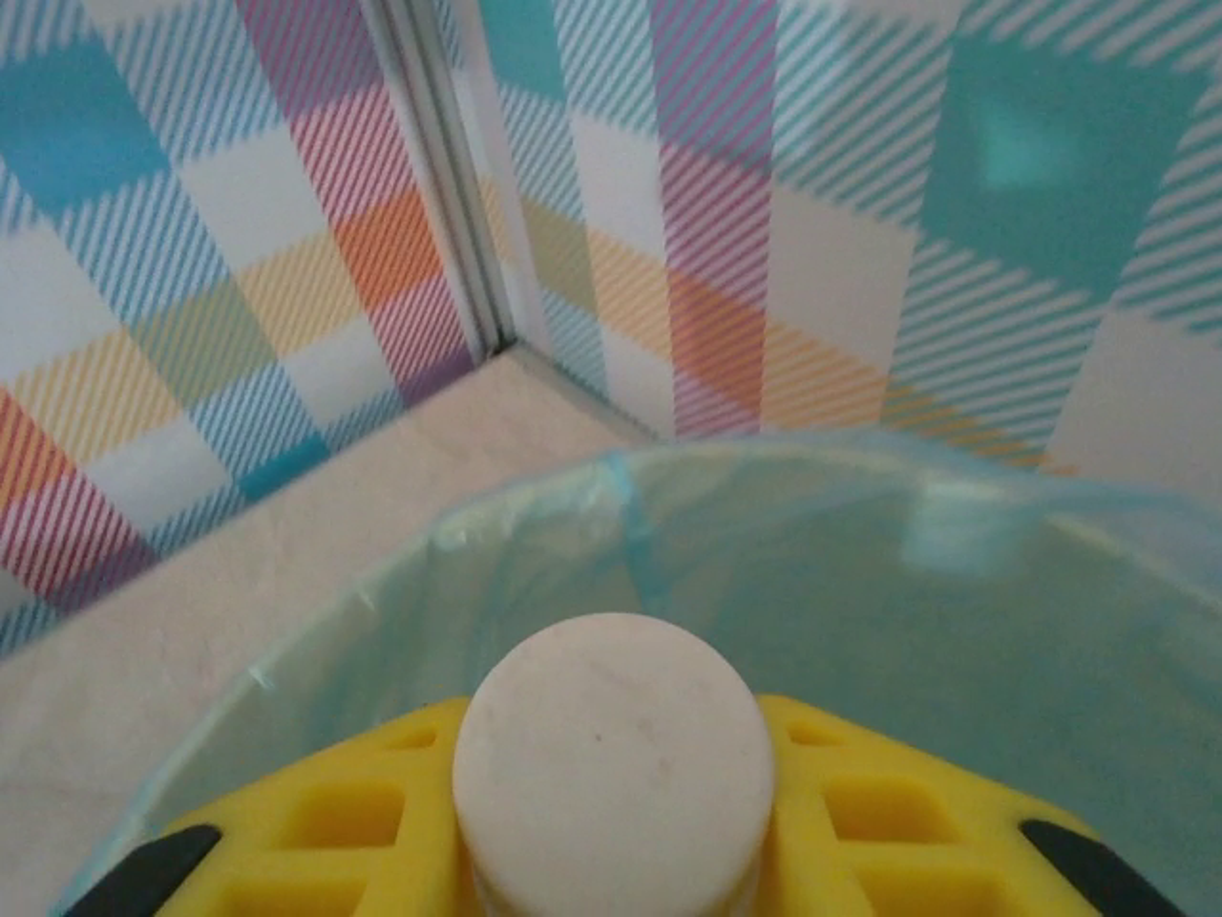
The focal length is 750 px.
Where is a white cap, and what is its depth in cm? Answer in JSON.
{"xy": [613, 755], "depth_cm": 6.6}
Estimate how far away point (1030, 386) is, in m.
0.35
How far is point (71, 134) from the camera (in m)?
0.48
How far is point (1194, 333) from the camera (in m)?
0.28
